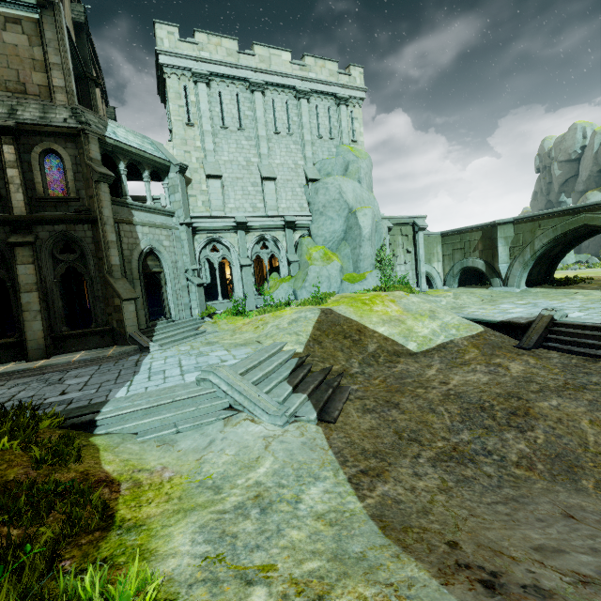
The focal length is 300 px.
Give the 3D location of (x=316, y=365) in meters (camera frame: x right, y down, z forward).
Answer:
(0.55, 2.20, 10.12)

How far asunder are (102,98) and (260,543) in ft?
107

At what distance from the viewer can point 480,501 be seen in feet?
15.3

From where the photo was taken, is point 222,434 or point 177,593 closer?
point 177,593

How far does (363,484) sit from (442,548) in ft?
5.41

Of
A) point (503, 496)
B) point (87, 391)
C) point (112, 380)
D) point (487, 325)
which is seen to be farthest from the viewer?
point (487, 325)

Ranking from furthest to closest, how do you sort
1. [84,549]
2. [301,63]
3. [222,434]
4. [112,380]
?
[301,63]
[112,380]
[222,434]
[84,549]

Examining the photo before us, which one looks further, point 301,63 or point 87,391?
point 301,63

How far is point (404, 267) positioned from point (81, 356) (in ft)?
69.8

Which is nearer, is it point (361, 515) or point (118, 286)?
point (361, 515)

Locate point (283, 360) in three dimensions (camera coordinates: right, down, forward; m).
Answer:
(-0.57, 1.96, 9.87)

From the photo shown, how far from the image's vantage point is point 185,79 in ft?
57.3

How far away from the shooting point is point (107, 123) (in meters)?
14.2

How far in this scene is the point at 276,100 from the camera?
19.7 m

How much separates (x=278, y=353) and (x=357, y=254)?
1098 centimetres

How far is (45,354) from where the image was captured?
11.5 m

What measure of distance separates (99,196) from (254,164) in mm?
9595

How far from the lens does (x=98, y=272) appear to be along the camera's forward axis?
1273 centimetres

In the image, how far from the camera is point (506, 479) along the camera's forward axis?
5422mm

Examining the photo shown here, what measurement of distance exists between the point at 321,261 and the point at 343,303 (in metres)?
4.81

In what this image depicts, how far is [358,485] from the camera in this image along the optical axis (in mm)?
4867

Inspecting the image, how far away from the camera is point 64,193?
15492 mm

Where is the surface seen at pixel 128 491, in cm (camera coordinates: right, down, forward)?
(-271, 301, 473)
